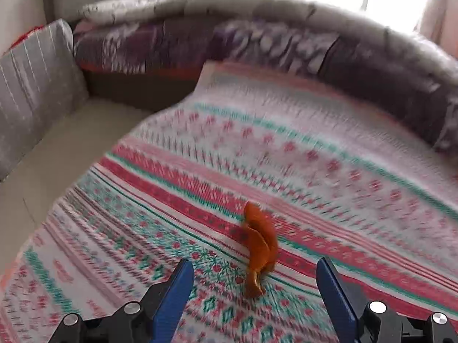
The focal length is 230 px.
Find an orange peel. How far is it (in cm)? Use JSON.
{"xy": [260, 248], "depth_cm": 19.3}
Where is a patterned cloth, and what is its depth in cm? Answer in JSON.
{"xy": [334, 183], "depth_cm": 24.5}
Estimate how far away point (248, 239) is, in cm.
20.5
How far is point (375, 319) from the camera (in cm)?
6.6
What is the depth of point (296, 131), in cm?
28.4
